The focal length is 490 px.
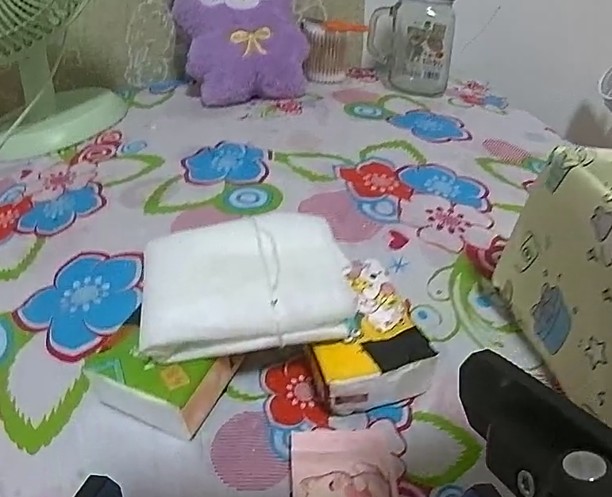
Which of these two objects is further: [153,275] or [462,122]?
[462,122]

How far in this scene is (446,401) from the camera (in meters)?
0.211

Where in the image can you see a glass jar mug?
(421, 35)

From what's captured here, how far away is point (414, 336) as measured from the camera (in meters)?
0.210

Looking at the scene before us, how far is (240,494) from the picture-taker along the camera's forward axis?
172 mm

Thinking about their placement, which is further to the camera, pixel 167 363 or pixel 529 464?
pixel 167 363

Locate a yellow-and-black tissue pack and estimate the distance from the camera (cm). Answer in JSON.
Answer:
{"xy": [370, 352], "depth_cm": 20.1}

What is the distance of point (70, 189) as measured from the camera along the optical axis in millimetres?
379

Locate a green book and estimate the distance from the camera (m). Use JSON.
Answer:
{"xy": [163, 392], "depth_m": 0.183}

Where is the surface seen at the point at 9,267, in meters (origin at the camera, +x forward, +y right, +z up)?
(0.292, -0.202, -0.004)

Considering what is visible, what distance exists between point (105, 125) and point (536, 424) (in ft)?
1.679

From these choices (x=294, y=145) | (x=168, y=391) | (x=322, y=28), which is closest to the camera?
(x=168, y=391)

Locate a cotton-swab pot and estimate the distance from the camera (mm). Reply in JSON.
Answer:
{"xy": [326, 51], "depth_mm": 584}

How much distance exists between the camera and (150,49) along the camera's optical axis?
59.9cm

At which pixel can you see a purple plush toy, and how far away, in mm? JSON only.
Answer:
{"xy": [243, 27], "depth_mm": 501}

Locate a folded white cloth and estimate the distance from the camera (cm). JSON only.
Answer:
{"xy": [243, 281], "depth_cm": 20.2}

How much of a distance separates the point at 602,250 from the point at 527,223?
5.3 cm

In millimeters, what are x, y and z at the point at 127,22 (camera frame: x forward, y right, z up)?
(567, -225, 309)

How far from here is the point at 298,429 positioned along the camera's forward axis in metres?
0.198

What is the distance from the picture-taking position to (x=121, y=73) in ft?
1.981

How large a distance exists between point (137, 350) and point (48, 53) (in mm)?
543

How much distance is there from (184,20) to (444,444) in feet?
1.702

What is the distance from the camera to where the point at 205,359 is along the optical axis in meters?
0.197
